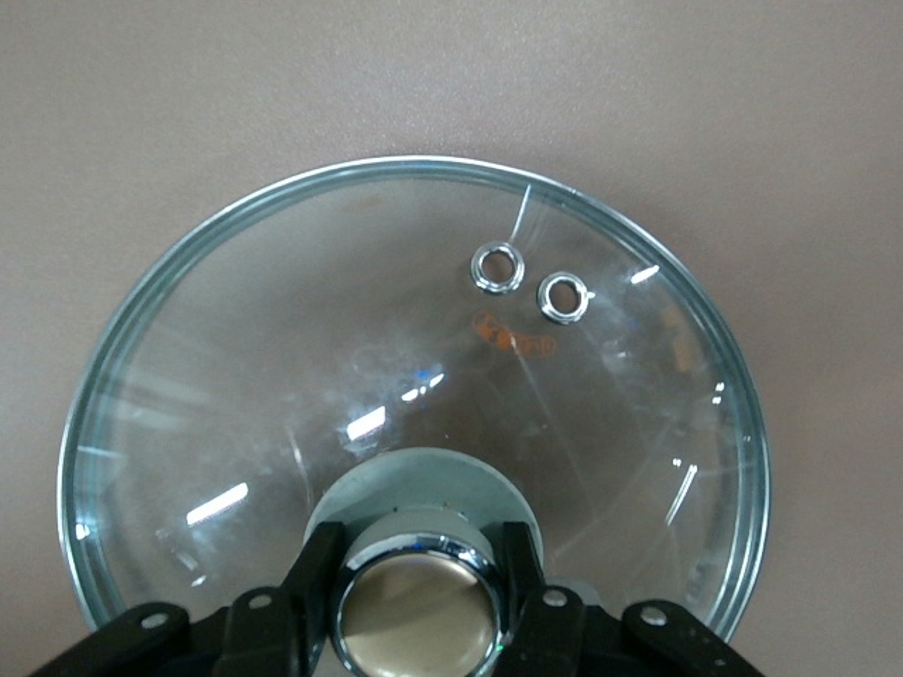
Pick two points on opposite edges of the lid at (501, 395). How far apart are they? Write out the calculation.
Physical size ≈ 23.3 cm
Edges: (81, 387), (757, 400)
Apparent size = √((757 - 81)² + (400 - 387)²) = 676 px
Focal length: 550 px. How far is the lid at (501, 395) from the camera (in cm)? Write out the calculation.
Distance from the camera = focal length × physical size / apparent size = 550 × 23.3 / 676 = 19.0 cm
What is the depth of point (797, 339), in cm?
19.3
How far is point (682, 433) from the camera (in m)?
0.196
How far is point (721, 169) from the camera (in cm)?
17.6
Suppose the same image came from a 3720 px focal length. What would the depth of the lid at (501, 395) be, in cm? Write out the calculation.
Distance from the camera = focal length × physical size / apparent size = 3720 × 23.3 / 676 = 128.2 cm
